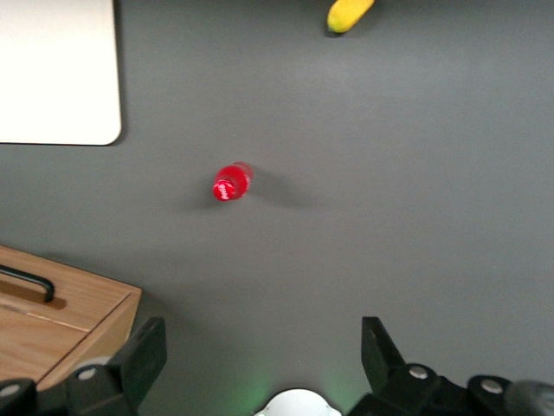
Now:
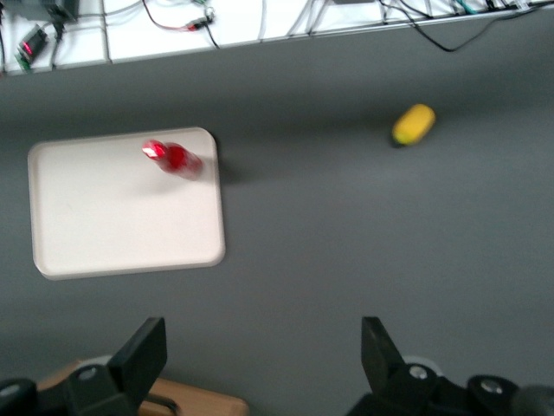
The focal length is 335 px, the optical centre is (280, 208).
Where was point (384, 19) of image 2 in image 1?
out of view
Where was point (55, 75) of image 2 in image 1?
out of view
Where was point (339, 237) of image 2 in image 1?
[253, 132]
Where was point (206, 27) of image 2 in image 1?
out of view
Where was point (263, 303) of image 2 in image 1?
[165, 195]
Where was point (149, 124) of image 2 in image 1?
out of view
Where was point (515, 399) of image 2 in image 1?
on the gripper
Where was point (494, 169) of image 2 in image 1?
[432, 77]
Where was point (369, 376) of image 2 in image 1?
on the gripper
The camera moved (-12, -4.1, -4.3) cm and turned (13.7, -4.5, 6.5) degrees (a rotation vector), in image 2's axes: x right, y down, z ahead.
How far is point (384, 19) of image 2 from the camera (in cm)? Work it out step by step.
In image 1: out of view, so can't triangulate
Depth ≈ 65.8 cm
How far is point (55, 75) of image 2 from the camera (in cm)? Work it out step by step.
In image 1: out of view, so can't triangulate
Depth ≈ 68.2 cm
